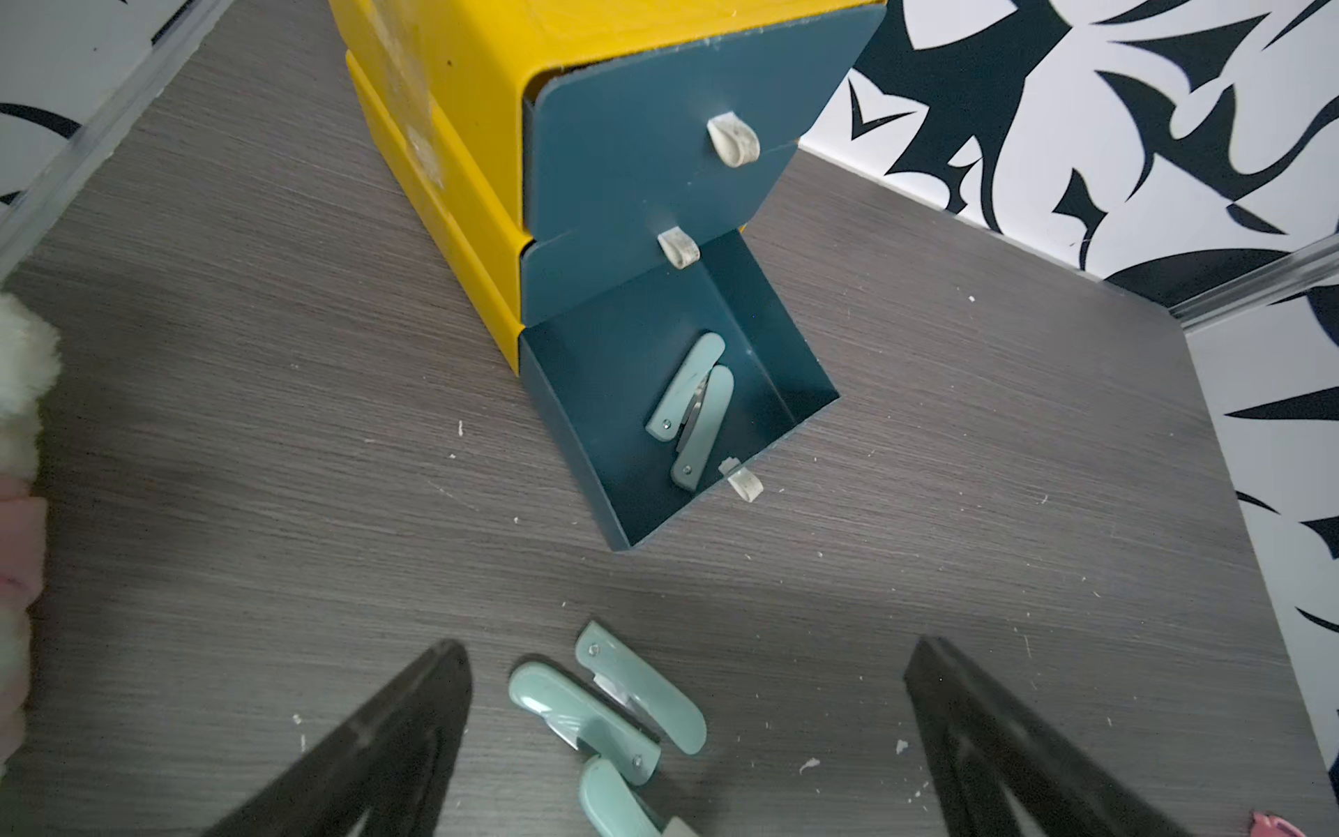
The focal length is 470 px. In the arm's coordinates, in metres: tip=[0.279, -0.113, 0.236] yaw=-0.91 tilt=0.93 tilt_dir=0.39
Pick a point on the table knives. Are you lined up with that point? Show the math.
Table knives: pixel (637, 689)
Spot straight below the gripper: (560, 639)
Offset right in the image ≈ 0.048 m
Offset up in the image ≈ -0.026 m
Image right, in the arm's axes = (cos(yaw), sin(yaw)) = (cos(-0.91), sin(-0.91)) = (0.614, -0.790)
Image up, in the arm's axes = (-sin(yaw), cos(yaw)) = (0.790, 0.614)
Move = offset right · image right + offset up · image up = 0.048 · (0.614, -0.790) + (-0.026) · (0.790, 0.614) = (0.009, -0.054) m
New position = tip + move = (0.279, -0.113) + (0.009, -0.054) = (0.288, -0.167) m
Distance to move = √(0.009² + (-0.054)²) = 0.055 m
Lined up (within 0.02 m)? 0.055 ≥ 0.02, so no
